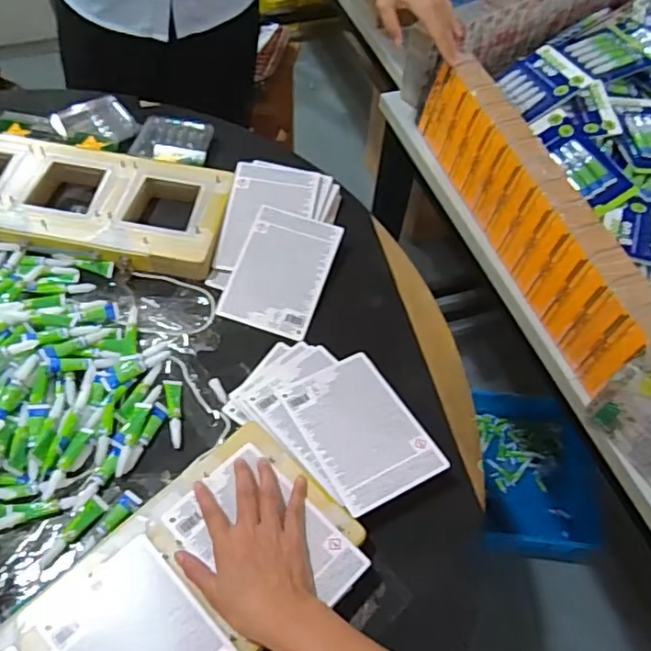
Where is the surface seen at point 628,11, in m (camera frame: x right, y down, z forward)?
(0.512, -0.531, 1.047)

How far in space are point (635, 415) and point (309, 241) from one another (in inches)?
16.59

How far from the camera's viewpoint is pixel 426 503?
0.591 metres

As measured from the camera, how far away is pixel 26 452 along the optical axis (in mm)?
577

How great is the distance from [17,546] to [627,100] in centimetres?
101.0

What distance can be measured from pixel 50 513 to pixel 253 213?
1.436 ft

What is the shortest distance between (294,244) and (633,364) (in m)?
0.410

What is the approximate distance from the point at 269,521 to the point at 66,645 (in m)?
0.200

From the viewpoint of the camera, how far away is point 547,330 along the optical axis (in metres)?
0.723

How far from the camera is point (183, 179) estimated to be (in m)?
0.798

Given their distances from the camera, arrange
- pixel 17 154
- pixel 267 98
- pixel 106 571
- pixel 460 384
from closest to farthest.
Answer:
pixel 106 571 < pixel 460 384 < pixel 17 154 < pixel 267 98

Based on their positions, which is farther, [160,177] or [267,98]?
[267,98]

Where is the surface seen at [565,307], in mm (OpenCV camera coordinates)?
(276, -20, 692)

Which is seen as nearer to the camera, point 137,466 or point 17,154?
point 137,466

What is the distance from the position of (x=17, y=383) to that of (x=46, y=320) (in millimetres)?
85

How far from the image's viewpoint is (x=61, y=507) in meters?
0.566

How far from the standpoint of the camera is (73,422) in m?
0.602

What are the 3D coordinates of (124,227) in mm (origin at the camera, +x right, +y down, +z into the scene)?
(-259, -125, 740)

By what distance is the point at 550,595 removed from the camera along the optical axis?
4.133 feet

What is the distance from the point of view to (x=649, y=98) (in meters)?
0.934

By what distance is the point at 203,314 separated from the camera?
0.715 metres

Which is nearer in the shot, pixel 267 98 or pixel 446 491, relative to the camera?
pixel 446 491

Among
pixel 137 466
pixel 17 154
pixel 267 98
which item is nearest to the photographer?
pixel 137 466
